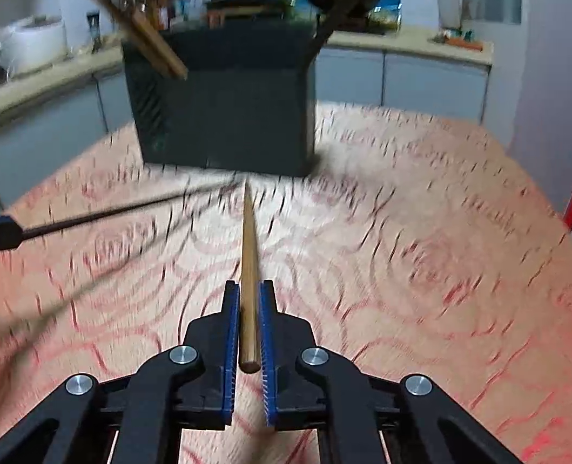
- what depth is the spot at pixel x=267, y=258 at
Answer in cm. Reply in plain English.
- The estimated depth of the spot at pixel x=267, y=258 from the camera is 25.4 cm.
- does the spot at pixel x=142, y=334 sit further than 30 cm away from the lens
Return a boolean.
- False
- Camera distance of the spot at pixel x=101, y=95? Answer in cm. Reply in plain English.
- Relative to the camera, the spot at pixel x=101, y=95 sits at a depth of 83.0 cm.
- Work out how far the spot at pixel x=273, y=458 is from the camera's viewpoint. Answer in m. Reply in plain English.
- The spot at pixel x=273, y=458 has a depth from the camera of 0.135 m.
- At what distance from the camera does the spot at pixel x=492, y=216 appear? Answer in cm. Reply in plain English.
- The camera sees the spot at pixel x=492, y=216 at a depth of 29.7 cm.
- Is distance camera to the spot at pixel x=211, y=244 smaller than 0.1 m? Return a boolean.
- False
